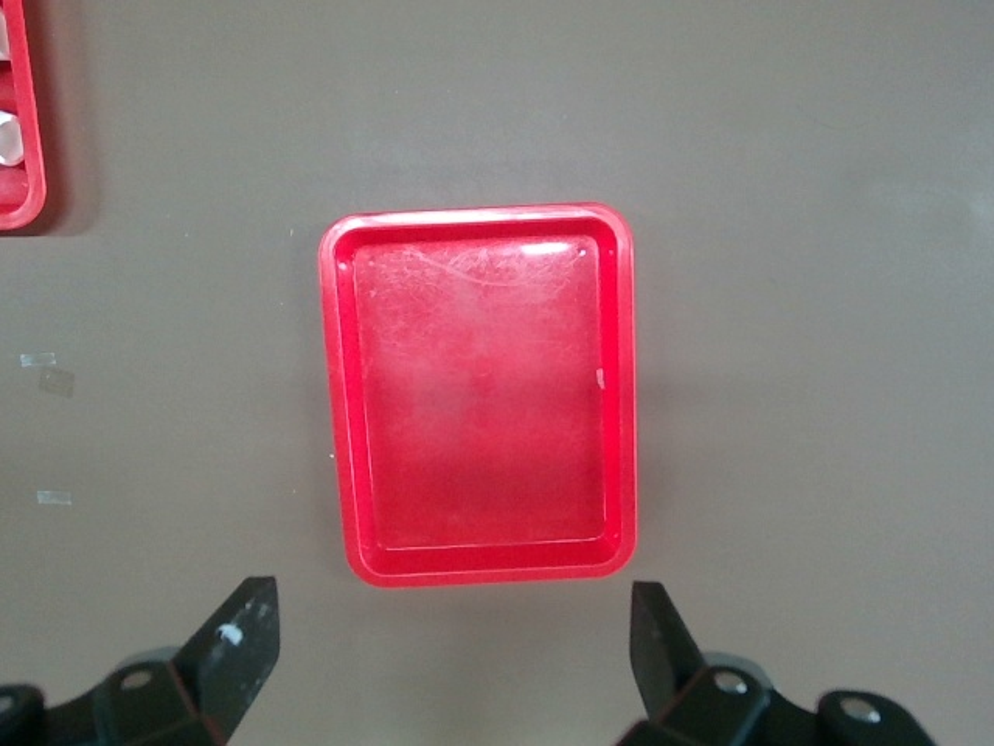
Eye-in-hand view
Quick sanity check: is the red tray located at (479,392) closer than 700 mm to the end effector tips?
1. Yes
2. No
1
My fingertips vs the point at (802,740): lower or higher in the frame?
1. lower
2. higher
2
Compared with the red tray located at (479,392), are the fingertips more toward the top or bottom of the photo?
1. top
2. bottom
2
